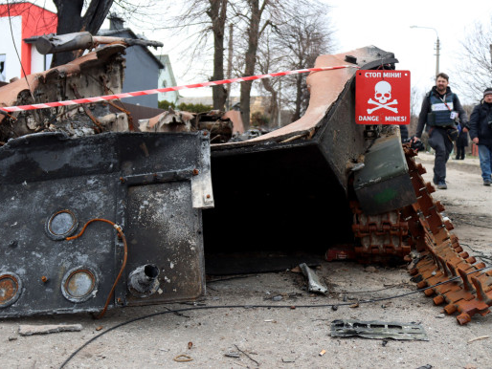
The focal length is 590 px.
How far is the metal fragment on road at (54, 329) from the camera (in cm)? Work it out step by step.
Edges: (17, 330), (82, 329)
True size ≈ 33.8 cm
Size in pixels = √((82 − 17)² + (330 − 329)²) = 65 px
Depth = focal length × true size ÷ size in pixels = 590 × 33.8 ÷ 65 = 306.8 cm
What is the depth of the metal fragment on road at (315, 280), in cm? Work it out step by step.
Edges: (302, 263), (324, 295)
True size ≈ 26.3 cm
Size in pixels = √((324 − 302)² + (295 − 263)²) = 39 px
Depth = focal length × true size ÷ size in pixels = 590 × 26.3 ÷ 39 = 397.9 cm
